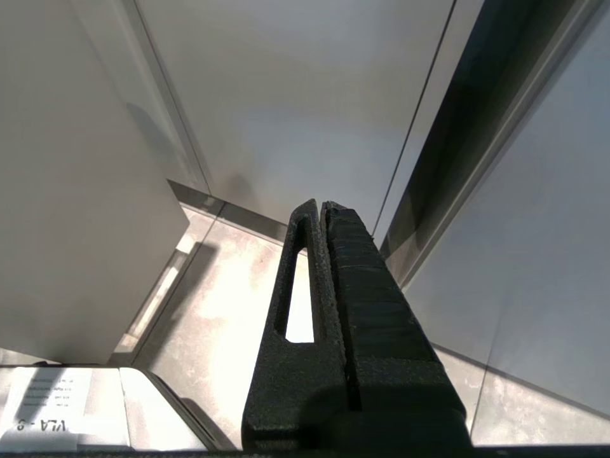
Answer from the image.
At what distance from the camera does point column 187, row 124 appear, in centimetres? 61.9
the camera and point column 167, row 367 more than 200 centimeters apart? (yes/no) no
Estimate, in the real 3D scene, the distance from point column 227, row 404 to point column 543, row 294. I need it in centimetres. 58.3
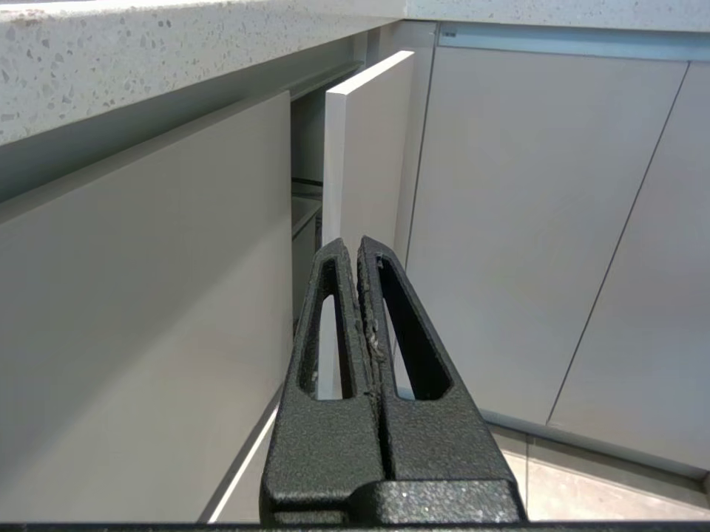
At what distance from the camera does point column 547, row 324 appear, in centimetres? 89.0
the camera and point column 33, row 170 more than 16 centimeters apart? (yes/no) yes
Estimate, in the real 3D scene, the distance from point column 186, row 502 to point column 498, row 263. I need it in centimetres. 63.8
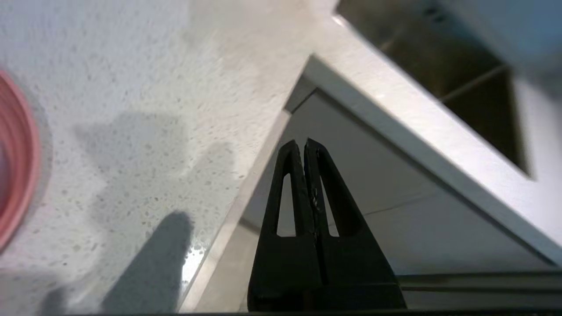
At what distance from the camera does point column 244, row 180 appear, in centimetres? 23.3
the camera and point column 261, row 145 more than 10 centimeters apart? (yes/no) yes
Estimate, in the real 3D scene, the distance from point column 244, row 180 to point column 261, row 145. I need it in centimetres. 3.7
